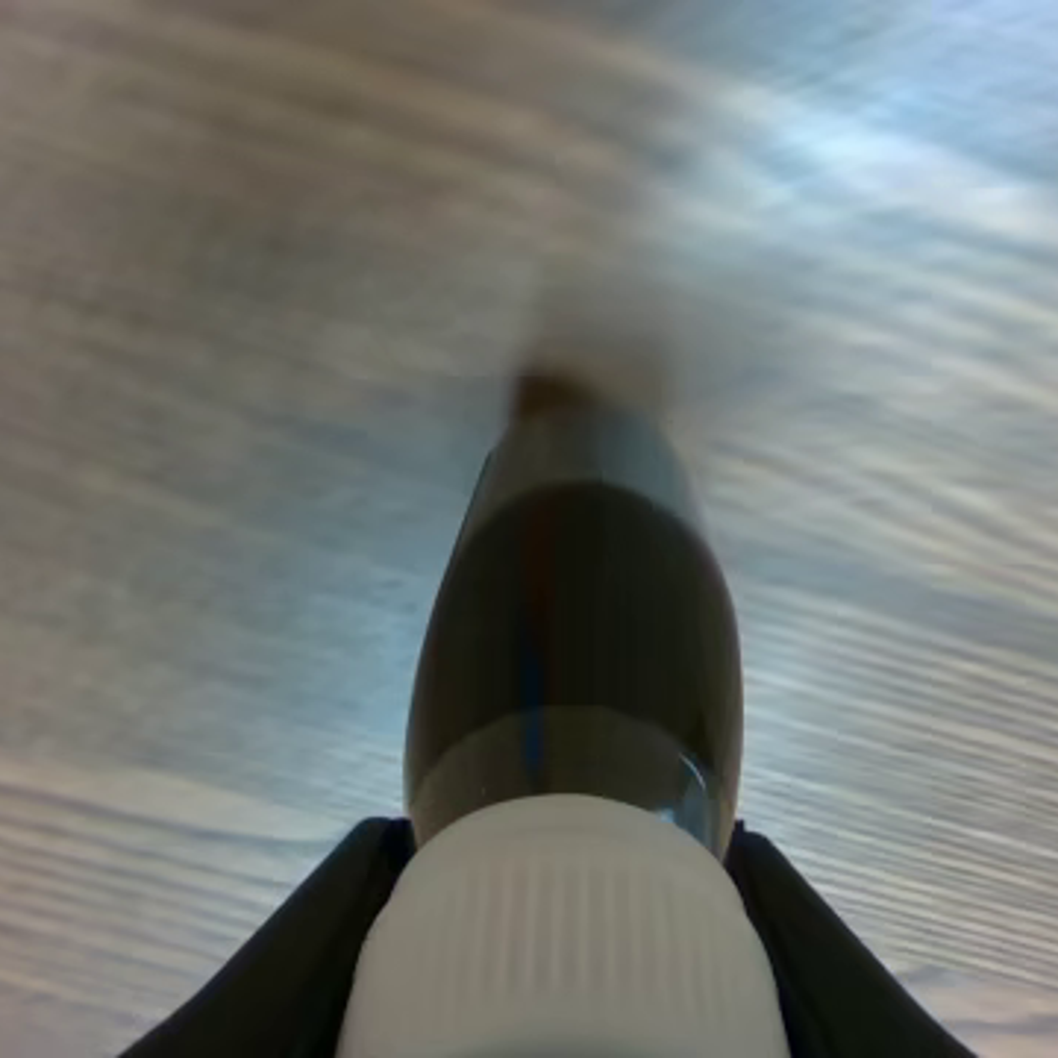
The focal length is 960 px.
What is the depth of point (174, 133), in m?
0.147
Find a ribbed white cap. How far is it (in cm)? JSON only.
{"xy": [559, 941], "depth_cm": 6.3}
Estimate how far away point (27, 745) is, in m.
0.202
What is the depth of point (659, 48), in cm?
13.8
